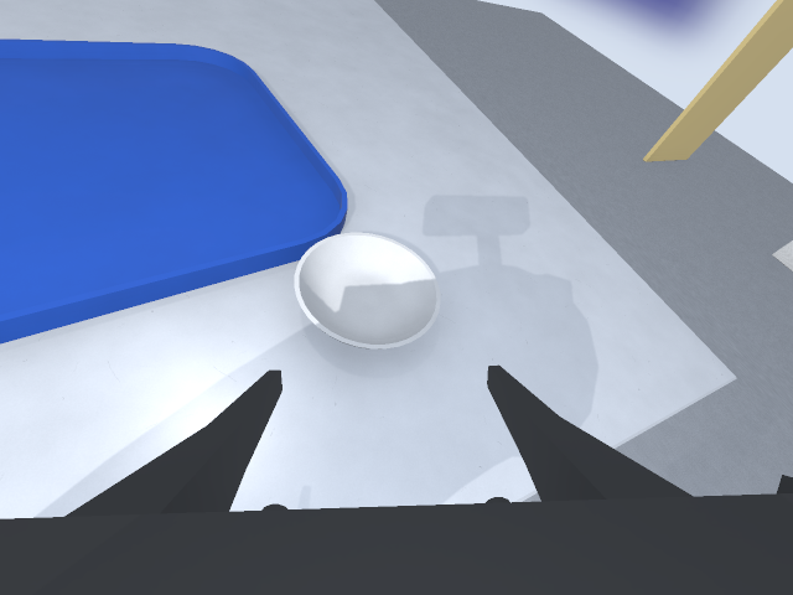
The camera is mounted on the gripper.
### Is the tray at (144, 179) less than 60 cm away from the gripper tips or not? Reply YES or NO.
YES

### Is the bowl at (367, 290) less than 6 cm away from the gripper tips or not? Reply YES or NO.
NO

### Is the spot at (122, 387) less than 7 cm away from the gripper tips or not? Reply YES or NO.
NO

### Is the spot at (11, 335) less than 30 cm away from the gripper tips or not? Reply YES or NO.
YES

### Is the spot at (466, 251) less than 50 cm away from the gripper tips or not? Reply YES or NO.
YES

